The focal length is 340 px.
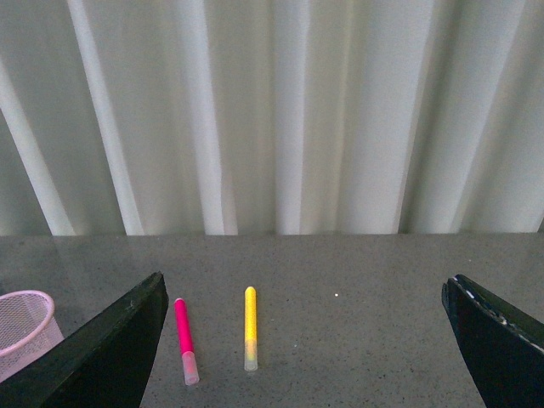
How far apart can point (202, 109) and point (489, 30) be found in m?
0.439

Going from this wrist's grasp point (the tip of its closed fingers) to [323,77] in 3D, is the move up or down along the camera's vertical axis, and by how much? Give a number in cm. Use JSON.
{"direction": "up", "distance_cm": 22.8}

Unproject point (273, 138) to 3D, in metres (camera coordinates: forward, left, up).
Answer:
(0.607, -0.002, 0.124)

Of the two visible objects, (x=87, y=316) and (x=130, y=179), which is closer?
(x=87, y=316)

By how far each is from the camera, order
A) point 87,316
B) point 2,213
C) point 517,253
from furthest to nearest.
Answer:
point 2,213
point 517,253
point 87,316

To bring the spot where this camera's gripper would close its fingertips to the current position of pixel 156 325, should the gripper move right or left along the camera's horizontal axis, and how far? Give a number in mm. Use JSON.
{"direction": "left", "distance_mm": 40}

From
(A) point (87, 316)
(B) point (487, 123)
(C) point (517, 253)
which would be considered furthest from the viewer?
(C) point (517, 253)

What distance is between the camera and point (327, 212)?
690mm

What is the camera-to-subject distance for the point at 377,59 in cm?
52.6

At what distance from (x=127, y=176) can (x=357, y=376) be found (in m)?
0.467

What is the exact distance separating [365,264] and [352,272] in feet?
0.108

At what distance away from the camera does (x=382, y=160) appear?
23.57 inches

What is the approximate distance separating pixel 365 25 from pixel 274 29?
137 mm

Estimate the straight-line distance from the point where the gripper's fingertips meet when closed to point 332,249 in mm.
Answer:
523

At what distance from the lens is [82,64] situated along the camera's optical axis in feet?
1.752

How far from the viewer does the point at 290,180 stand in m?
0.611

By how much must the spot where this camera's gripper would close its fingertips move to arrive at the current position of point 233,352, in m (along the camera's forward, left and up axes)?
(0.319, 0.056, -0.157)

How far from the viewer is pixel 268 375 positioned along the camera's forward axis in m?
0.391

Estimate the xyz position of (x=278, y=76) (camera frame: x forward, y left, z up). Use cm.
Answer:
(54.1, -1.0, 21.2)

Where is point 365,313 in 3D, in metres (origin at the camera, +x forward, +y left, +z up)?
(0.475, -0.130, -0.148)

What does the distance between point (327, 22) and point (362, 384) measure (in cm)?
48.6

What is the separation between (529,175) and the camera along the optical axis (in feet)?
1.958

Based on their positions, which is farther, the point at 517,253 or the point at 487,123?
the point at 517,253

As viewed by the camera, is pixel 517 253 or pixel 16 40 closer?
pixel 16 40

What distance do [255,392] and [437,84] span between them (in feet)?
1.771

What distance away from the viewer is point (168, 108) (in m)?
0.588

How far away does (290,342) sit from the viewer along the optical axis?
1.416 ft
